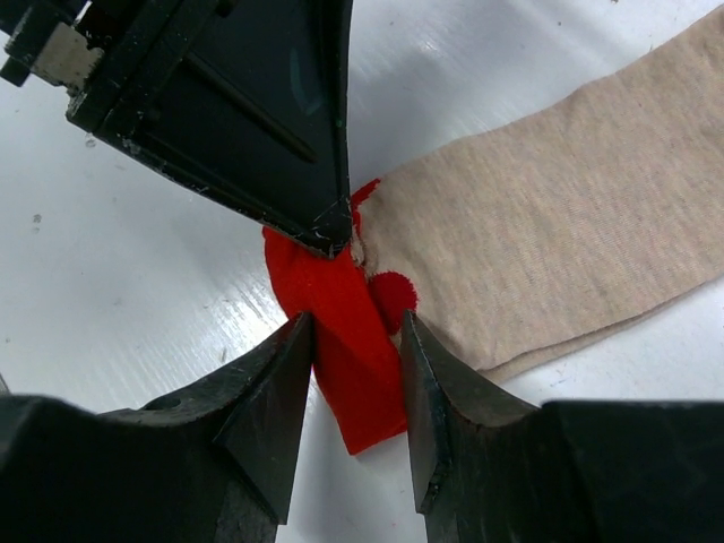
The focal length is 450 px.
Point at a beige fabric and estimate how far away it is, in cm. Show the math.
Position in the image: (544, 231)
Edges: (532, 115), (635, 321)
Apparent span = √((635 − 532)² + (321 − 115)²) = 230 px
True span ≈ 8.3 cm
Depth = focal length × true span ÷ apparent span = 450 × 8.3 ÷ 230 = 16.2 cm
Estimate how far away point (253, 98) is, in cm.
10.7
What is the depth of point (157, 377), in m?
0.17
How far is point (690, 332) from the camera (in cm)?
14.6
